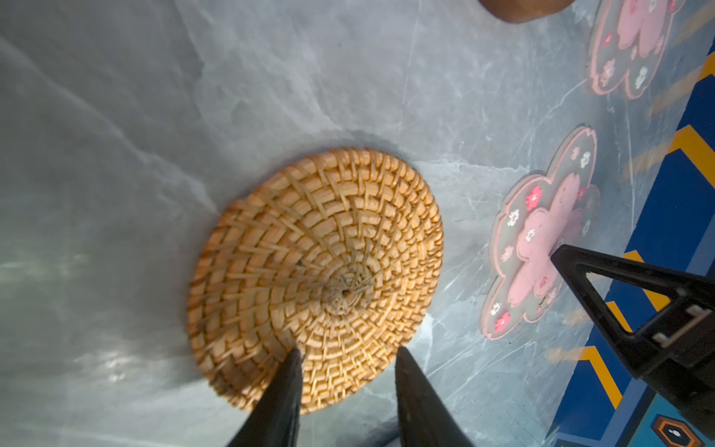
| measured depth of the rattan mat at <318, 278> (centimeters) | 9.1 |
| measured depth of the point at <144, 345> (centimeters) | 7.4 |
| measured depth of the point at <231, 160> (centimeters) | 7.2 |
| measured depth of the point at <124, 237> (centimeters) | 6.5 |
| measured depth of the point at <311, 33> (centimeters) | 7.2 |
| measured depth of the point at <575, 155> (centimeters) | 17.7 |
| the point at <370, 415> range from camera (centimeters) | 14.6 |
